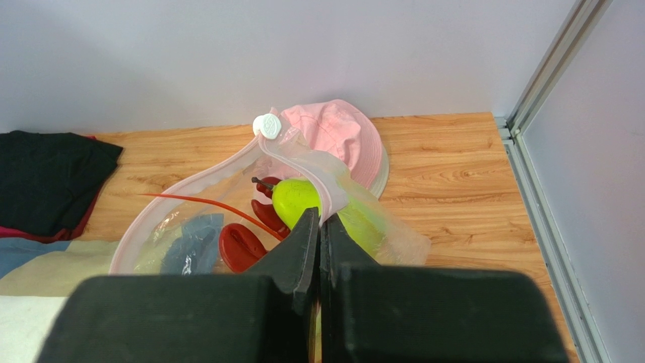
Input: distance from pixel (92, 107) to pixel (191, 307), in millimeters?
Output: 819
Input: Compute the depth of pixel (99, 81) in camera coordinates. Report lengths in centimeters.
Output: 62.4
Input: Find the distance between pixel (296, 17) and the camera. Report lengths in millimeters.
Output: 506
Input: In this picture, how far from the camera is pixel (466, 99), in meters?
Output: 0.648
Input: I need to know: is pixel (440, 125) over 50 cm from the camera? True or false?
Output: True.
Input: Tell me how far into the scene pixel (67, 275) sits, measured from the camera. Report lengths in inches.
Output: 16.6
